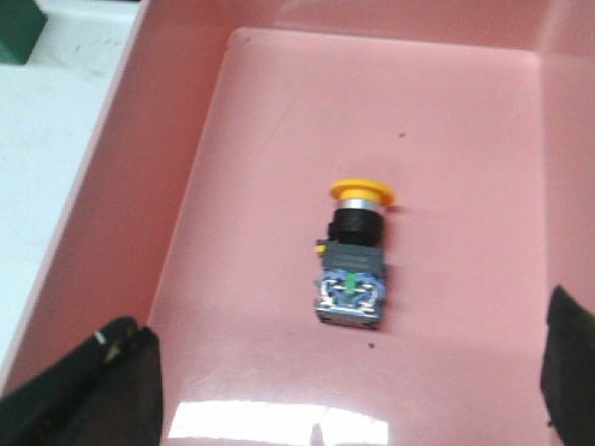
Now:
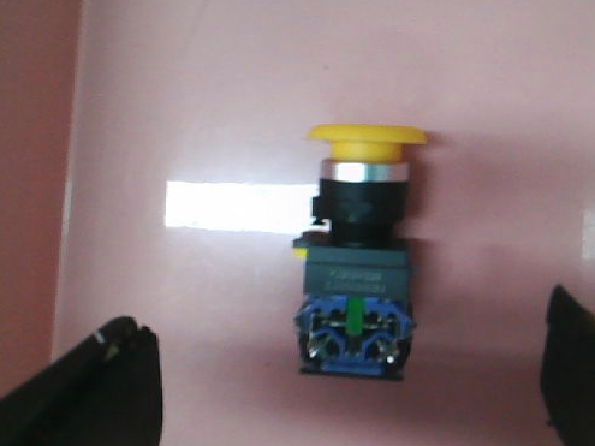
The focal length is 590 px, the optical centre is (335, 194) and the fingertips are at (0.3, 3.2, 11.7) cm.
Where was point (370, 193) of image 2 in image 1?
[364, 215]
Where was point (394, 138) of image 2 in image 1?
[379, 187]
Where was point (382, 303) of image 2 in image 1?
[367, 276]
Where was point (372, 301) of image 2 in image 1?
[360, 274]
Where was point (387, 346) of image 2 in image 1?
[368, 302]
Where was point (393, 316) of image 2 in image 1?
[373, 284]
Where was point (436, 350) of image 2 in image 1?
[400, 329]
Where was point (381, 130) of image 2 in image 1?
[372, 182]
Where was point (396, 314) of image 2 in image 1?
[374, 283]
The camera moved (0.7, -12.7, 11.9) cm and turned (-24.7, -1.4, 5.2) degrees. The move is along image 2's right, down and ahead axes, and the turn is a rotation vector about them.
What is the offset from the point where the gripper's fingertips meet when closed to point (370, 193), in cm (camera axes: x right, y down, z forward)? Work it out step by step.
In image 1: (364, 215)
Lens distortion: small
With the camera's turn undone = (364, 215) rotated by (24.7, 1.4, -5.2) degrees = (371, -56)
Shift in y = -56 − 193 = -249 px
Pixels from centre = -56 − 194 = -250 px
Depth = (focal length × move down − pixels from centre × move ahead) ÷ shift = (590 × (-12.7) − (-250) × 11.9) ÷ (-249) = (-7493 − (-2975)) ÷ (-249) = -4518 ÷ (-249) = 18.1 cm
Right of the camera = (x − centre x) × depth ÷ focal length = (370 − 335) × 18.1 ÷ 590 = 1.1 cm
Down from the camera = (y − centre y) × depth ÷ focal length = (193 − 194) × 18.1 ÷ 590 = 0.0 cm
From the fingertips = (right, down, depth) − fingertips = (1.1, 0.0, 18.1) − (0.3, 3.2, 11.7) = (0.8, -3.2, 6.4) cm
Between the fingers? no
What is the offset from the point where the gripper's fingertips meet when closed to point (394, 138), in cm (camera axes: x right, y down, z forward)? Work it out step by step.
In image 1: (379, 187)
Lens distortion: small
With the camera's turn undone = (379, 187) rotated by (24.7, 1.4, -5.2) degrees = (386, -91)
Shift in y = -91 − 138 = -229 px
Pixels from centre = -91 − 194 = -285 px
Depth = (focal length × move down − pixels from centre × move ahead) ÷ shift = (590 × (-12.7) − (-285) × 11.9) ÷ (-229) = (-7493 − (-3391.5)) ÷ (-229) = -4101.5 ÷ (-229) = 17.9 cm
Right of the camera = (x − centre x) × depth ÷ focal length = (394 − 335) × 17.9 ÷ 590 = 1.8 cm
Down from the camera = (y − centre y) × depth ÷ focal length = (138 − 194) × 17.9 ÷ 590 = -1.7 cm
From the fingertips = (right, down, depth) − fingertips = (1.8, -1.7, 17.9) − (0.3, 3.2, 11.7) = (1.5, -4.9, 6.2) cm
Between the fingers? no
